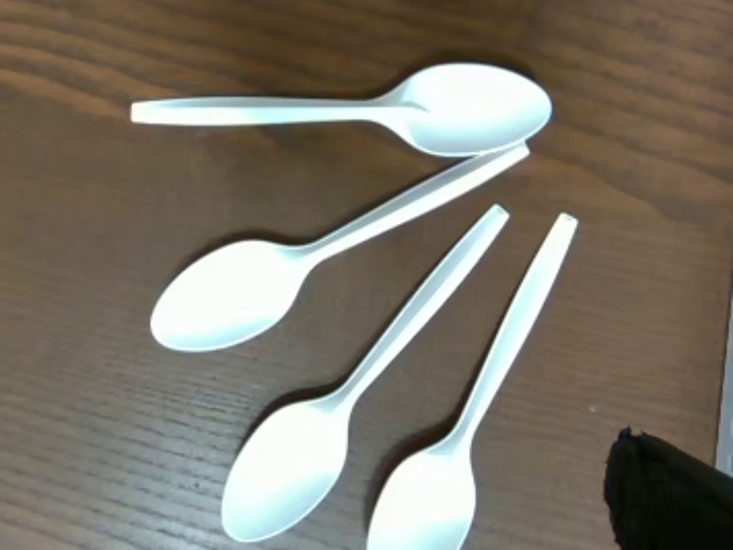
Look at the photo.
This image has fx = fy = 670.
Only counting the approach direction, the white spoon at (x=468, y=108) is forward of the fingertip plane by 19.4 centimetres.
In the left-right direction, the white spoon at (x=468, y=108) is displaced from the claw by 7.4 centimetres right.
